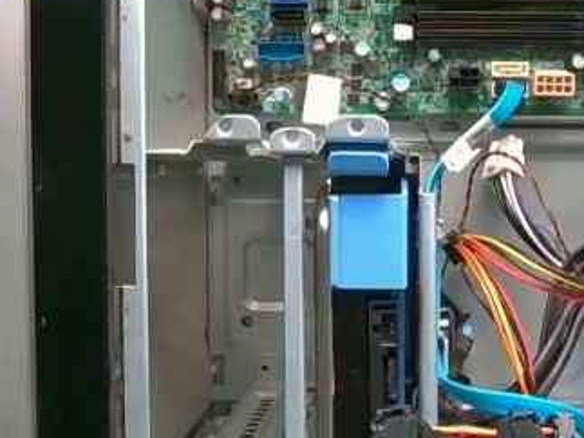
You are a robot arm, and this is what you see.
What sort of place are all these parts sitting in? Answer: They are inside an opened metal computer case.
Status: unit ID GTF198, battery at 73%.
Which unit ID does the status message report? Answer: The unit ID reported is GTF198.
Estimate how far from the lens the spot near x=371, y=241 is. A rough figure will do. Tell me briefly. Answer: I'd estimate 20 centimetres.
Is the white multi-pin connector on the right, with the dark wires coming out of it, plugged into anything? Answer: No, it is hanging loose with nothing plugged into it.
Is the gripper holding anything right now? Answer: Nothing that can be seen.
